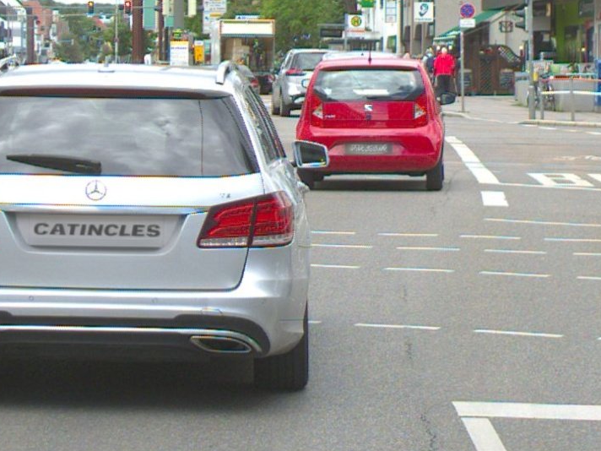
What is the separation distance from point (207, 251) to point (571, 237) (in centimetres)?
1320

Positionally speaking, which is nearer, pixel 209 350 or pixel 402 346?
pixel 209 350

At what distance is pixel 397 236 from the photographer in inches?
958

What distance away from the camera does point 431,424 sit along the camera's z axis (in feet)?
40.8

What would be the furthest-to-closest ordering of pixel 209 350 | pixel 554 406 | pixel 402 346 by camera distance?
pixel 402 346 > pixel 554 406 > pixel 209 350

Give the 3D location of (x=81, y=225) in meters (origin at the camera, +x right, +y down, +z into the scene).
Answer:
(-0.90, 0.00, 11.90)

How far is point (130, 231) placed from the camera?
11932 mm

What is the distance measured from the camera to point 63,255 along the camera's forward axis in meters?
11.9

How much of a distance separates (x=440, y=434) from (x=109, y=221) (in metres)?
1.64

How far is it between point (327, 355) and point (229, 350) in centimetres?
310

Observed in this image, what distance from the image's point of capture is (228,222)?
11897 mm

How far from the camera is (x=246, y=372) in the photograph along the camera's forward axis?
12.0 m

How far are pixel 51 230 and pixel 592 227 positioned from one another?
14.5 metres

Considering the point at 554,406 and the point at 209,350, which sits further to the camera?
the point at 554,406

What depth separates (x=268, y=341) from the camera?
11883 millimetres

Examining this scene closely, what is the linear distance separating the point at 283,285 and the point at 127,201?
2.42 feet

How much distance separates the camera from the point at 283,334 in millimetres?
11906

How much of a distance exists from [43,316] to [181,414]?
0.99m

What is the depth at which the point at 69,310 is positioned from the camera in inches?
467

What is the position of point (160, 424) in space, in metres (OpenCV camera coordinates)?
(-0.59, 0.83, 12.15)

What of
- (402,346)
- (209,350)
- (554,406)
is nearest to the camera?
(209,350)

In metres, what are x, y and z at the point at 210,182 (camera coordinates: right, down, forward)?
(-0.37, -0.18, 12.01)
